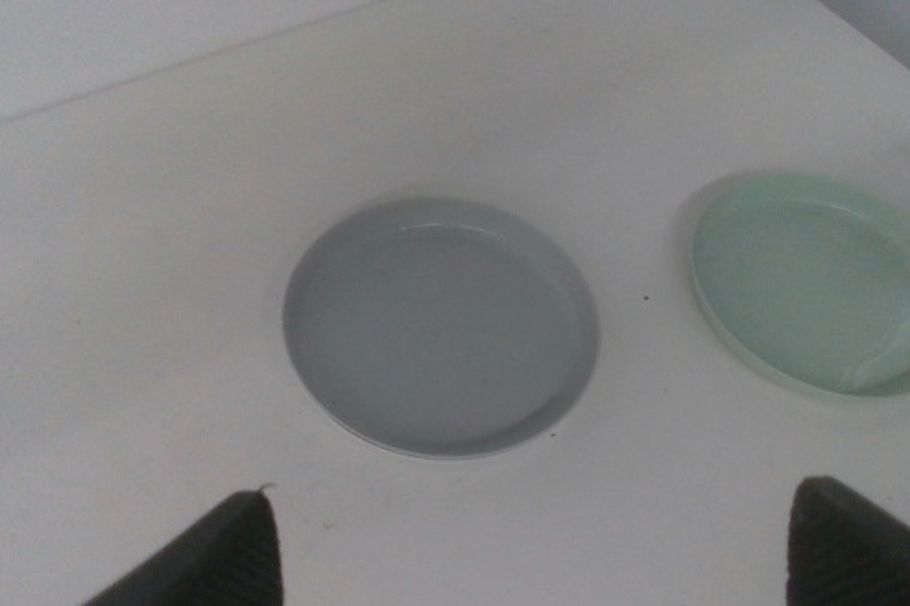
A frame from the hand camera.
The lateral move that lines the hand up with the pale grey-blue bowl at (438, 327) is 4.4cm to the left.
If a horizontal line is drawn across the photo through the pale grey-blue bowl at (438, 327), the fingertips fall below it.
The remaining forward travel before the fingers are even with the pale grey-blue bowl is 37.2cm.
